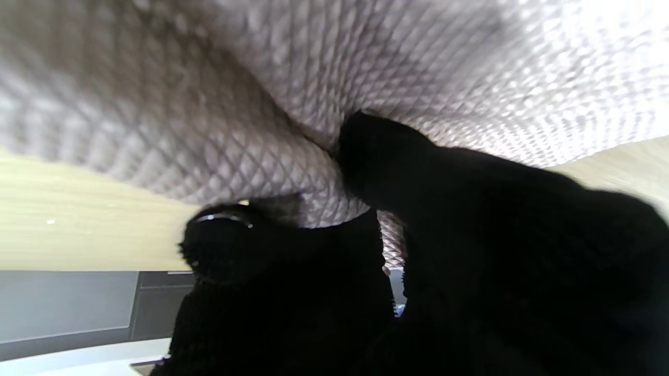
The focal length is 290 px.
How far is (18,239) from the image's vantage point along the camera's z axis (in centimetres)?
19.0

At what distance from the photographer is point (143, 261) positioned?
0.29 metres

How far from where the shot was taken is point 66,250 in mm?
227

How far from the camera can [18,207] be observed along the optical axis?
137 millimetres

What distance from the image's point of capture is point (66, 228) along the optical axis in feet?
0.57

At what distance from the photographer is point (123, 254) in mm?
248

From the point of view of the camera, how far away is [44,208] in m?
0.14
